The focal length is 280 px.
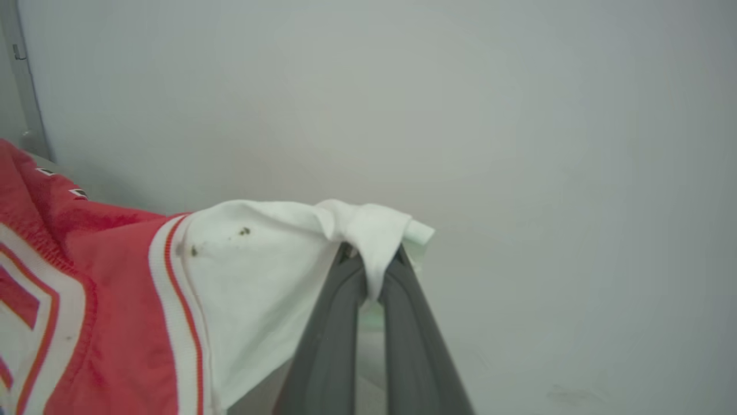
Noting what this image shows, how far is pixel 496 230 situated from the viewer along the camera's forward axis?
16.65 inches

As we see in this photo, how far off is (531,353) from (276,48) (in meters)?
0.66

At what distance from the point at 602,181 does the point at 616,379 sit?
16.62 inches

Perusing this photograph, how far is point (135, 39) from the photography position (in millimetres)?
471

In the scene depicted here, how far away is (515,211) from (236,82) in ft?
1.55

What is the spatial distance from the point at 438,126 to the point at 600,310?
38.5 cm

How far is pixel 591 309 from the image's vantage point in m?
0.43

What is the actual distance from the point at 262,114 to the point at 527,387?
70.6 cm

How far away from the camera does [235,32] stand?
0.42m

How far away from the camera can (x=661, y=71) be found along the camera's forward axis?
0.793 feet

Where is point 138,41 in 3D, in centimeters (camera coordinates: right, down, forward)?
(-39.7, -28.4, 47.0)

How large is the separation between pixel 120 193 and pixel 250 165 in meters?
0.42

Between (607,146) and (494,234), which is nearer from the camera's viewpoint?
(607,146)

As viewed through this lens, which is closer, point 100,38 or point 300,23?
point 300,23

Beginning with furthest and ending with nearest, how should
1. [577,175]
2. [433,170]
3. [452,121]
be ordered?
[433,170], [452,121], [577,175]

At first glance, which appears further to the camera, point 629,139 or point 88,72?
point 88,72

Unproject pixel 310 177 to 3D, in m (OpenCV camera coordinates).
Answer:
(-0.097, -0.048, 0.481)

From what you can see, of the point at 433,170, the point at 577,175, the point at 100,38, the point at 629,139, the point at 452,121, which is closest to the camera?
the point at 629,139

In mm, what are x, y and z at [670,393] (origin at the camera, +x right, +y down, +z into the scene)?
(530, 330, 454)

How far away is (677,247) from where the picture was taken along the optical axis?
0.33 m

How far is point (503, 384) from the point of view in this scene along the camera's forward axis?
555 millimetres

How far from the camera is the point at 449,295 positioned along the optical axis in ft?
1.64

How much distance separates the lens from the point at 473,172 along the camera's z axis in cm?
39.5
